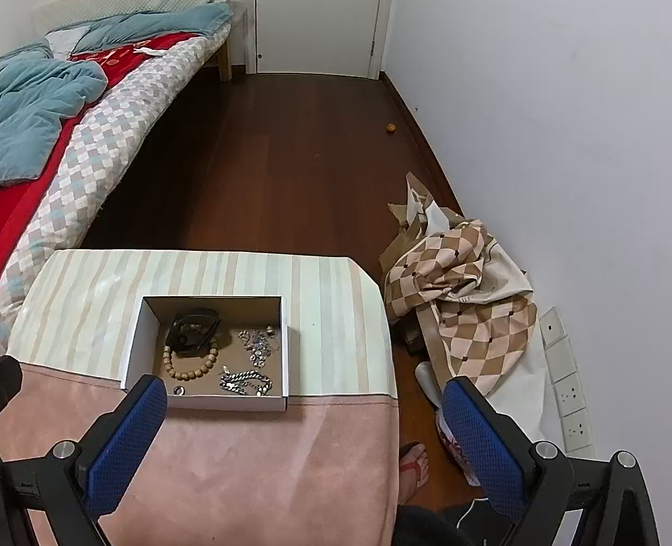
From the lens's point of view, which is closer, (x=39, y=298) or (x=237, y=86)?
(x=39, y=298)

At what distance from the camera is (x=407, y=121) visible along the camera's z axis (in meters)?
1.722

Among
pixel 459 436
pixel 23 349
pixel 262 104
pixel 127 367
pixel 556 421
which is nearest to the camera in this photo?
pixel 459 436

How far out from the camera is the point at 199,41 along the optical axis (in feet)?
3.844

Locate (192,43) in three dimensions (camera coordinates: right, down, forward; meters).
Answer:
(-0.615, -1.046, 1.133)

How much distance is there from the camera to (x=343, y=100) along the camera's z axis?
184.6cm

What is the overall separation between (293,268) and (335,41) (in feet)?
6.898

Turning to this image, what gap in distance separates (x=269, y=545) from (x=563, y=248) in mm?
824

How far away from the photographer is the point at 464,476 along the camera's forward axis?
2.377ft

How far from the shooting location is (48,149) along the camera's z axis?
52.3cm

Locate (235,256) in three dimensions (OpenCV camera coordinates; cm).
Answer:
(-15.4, -2.6, 49.6)

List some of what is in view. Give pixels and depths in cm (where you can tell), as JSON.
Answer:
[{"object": "black bracelet", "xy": [193, 329]}, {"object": "wooden bead bracelet", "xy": [191, 370]}, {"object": "shallow cardboard box", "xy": [134, 343], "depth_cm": 32.3}, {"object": "silver chain", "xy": [247, 382]}]

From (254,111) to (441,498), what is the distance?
1902mm

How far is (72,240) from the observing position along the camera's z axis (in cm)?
51.2

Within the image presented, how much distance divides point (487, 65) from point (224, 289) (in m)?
1.089

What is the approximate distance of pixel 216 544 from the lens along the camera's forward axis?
0.260m

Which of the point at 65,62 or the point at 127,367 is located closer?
the point at 127,367

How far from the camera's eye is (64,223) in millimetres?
495
